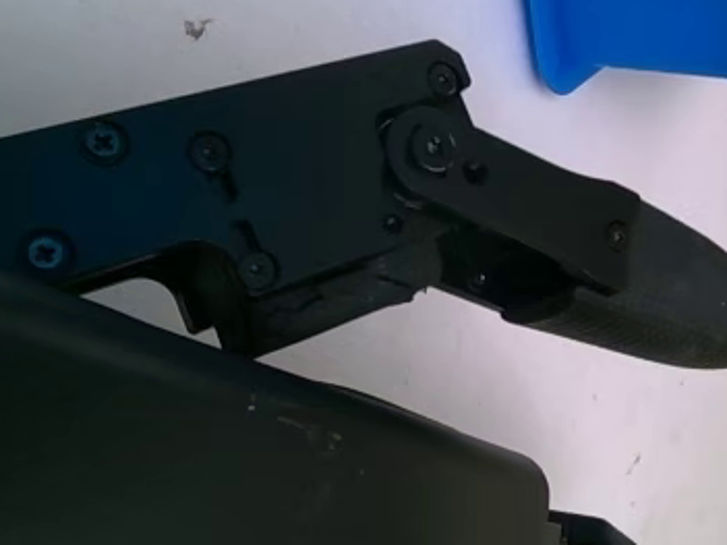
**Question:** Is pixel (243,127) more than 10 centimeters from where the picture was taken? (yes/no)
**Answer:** no

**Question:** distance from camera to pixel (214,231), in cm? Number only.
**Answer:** 7.8

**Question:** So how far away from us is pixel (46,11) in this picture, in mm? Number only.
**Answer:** 131

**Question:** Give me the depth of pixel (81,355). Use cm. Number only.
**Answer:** 5.8

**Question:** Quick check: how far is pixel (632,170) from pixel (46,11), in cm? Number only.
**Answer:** 19.8

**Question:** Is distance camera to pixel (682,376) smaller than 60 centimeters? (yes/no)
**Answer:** yes

